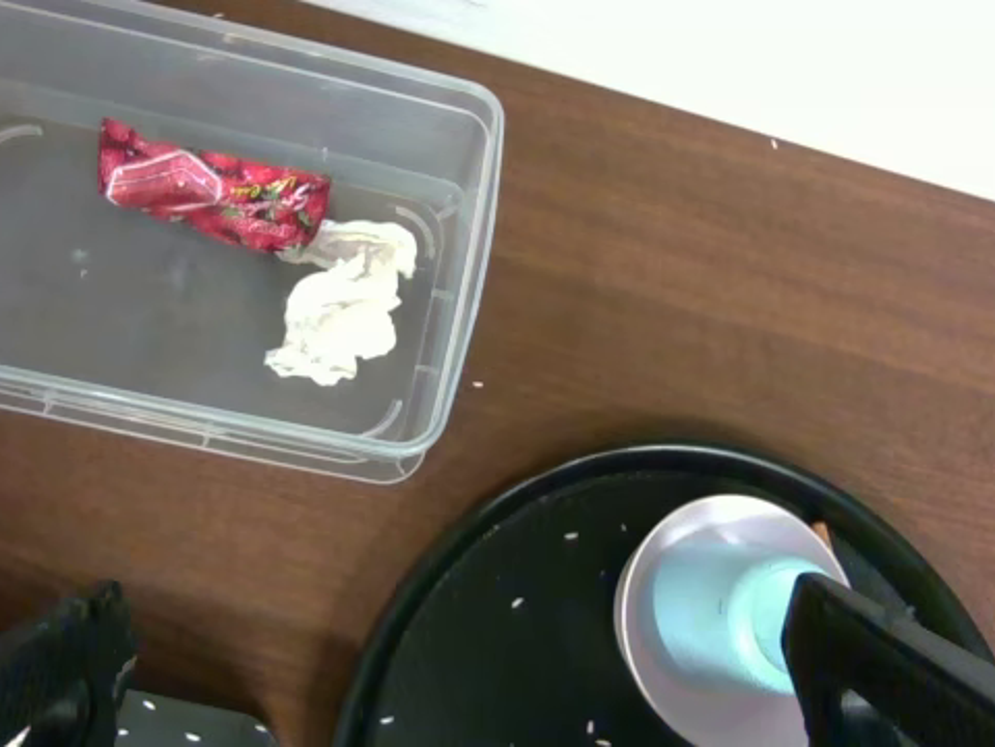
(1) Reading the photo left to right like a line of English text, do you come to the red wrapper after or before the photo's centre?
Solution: before
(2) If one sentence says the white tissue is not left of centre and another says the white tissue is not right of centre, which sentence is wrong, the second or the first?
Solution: the first
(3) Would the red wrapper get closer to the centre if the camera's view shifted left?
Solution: yes
